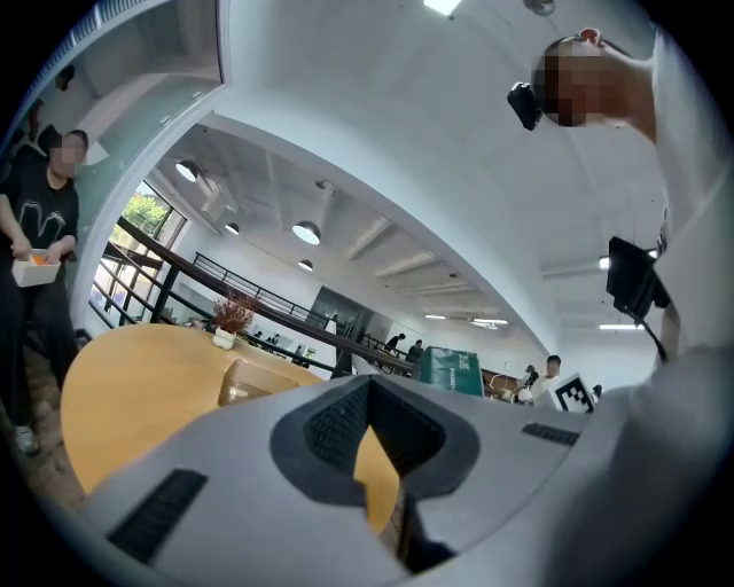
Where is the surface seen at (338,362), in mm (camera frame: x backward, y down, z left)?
(-1107, 489, 186)

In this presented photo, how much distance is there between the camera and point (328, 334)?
1.157m

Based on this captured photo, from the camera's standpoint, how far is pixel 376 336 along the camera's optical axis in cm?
651.6

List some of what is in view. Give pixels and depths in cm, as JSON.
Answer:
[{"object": "container", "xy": [258, 383], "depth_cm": 38.9}]

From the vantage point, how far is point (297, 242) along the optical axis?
5.495m

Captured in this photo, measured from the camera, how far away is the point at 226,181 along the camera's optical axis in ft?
10.573

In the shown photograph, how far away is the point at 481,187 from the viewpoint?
5.700 ft

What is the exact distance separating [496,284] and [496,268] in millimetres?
190

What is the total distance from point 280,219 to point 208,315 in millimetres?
4765

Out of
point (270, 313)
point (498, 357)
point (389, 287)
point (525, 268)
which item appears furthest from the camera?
point (389, 287)

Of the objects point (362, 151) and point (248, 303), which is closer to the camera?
point (248, 303)

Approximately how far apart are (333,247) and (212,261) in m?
3.930

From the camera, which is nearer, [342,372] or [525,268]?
[342,372]

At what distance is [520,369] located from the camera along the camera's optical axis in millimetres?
3813

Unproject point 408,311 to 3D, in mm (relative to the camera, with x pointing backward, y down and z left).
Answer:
(-6876, 846, -1717)

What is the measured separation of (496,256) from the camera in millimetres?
1716

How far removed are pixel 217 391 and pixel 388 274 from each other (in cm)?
552.1

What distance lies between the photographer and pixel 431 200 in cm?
137.8
